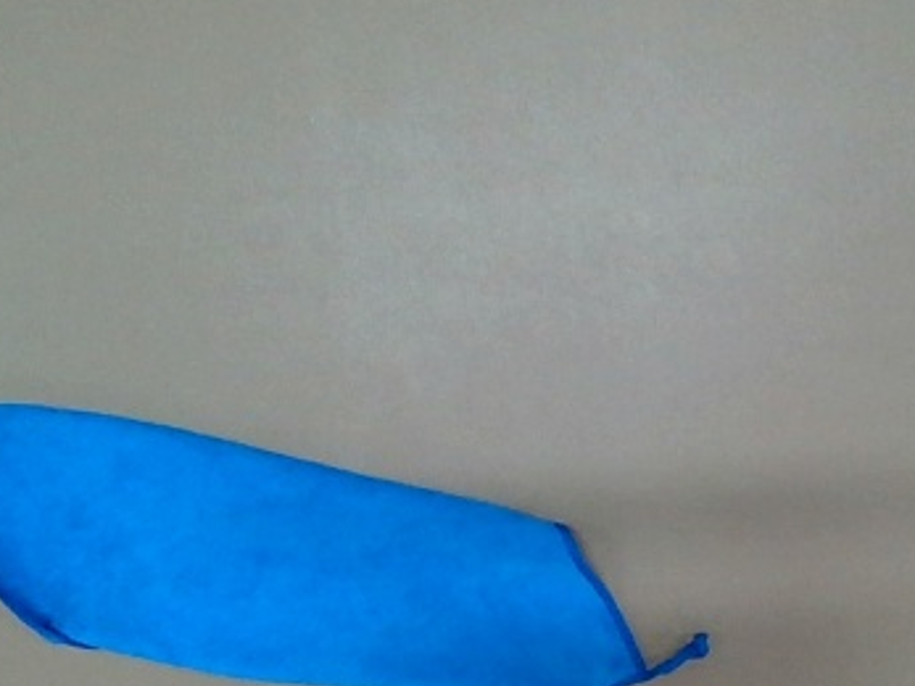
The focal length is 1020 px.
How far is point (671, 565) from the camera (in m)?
0.545
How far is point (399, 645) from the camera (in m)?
0.542
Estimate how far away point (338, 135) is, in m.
0.511
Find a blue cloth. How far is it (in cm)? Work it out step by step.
Location: (133, 539)
Edges: (278, 682), (319, 464)
Apparent size = √((319 - 278)² + (682 - 464)²) = 222 px
Physical size ≈ 11.8 cm
Distance from the camera = focal length · physical size / apparent size = 1020 · 11.8 / 222 = 54.2 cm
